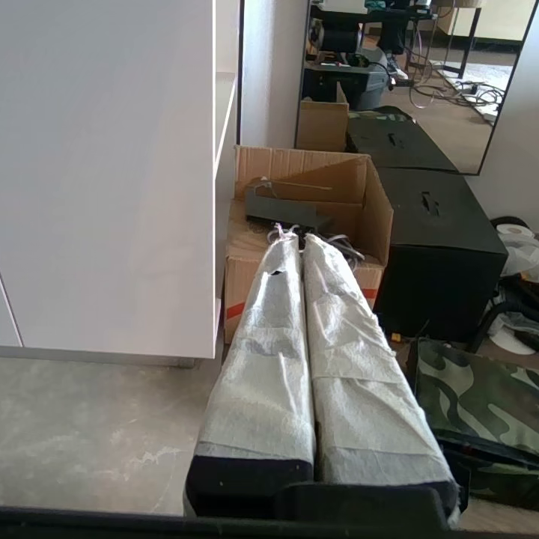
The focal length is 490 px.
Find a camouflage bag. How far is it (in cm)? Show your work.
Pixel: (520, 420)
Edges: (494, 501), (528, 368)
Size in pixels = √((528 − 494)² + (501 − 368)²) = 137 px
True size ≈ 22.6 cm
Distance = focal length × true size ÷ size in pixels = 490 × 22.6 ÷ 137 = 80.8 cm
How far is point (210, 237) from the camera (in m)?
0.745
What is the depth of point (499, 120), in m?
1.204
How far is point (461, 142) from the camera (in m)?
1.255
